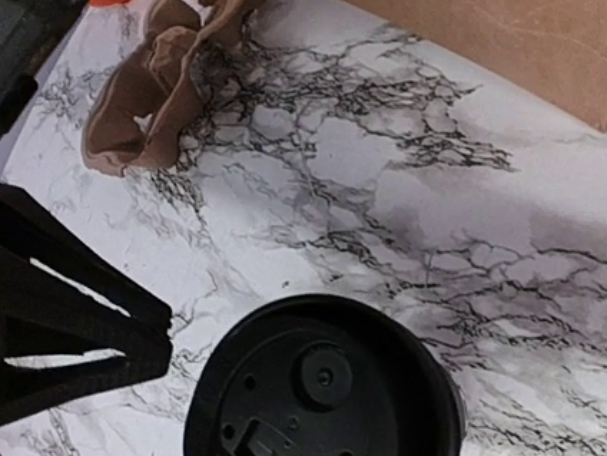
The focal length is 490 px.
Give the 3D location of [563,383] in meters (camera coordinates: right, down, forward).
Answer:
(0.121, 0.072, 0.200)

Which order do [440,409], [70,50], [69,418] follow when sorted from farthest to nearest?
[70,50] > [69,418] > [440,409]

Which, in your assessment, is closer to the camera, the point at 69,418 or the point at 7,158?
the point at 69,418

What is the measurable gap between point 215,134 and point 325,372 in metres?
0.26

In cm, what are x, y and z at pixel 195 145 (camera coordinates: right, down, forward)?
(-8.2, -6.2, 36.5)

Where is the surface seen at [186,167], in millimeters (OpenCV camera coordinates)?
(-87, -46, 362)

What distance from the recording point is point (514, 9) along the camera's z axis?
0.598 feet

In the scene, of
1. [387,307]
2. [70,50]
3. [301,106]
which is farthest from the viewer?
[70,50]

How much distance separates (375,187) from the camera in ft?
0.92

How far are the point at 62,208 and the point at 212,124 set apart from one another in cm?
18.6

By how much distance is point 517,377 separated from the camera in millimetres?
212

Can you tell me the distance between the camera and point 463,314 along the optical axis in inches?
9.23

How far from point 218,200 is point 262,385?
21.2cm

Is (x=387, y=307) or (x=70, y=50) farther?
(x=70, y=50)

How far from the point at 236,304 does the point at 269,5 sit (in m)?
0.24

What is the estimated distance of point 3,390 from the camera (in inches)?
5.36

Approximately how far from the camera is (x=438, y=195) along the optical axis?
0.26 metres

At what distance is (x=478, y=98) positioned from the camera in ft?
0.87

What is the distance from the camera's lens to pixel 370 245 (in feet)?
0.89

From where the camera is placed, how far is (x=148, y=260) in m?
0.35

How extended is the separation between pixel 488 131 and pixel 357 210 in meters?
0.09

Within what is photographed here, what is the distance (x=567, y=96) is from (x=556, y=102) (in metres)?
0.01

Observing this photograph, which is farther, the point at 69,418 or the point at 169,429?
the point at 69,418
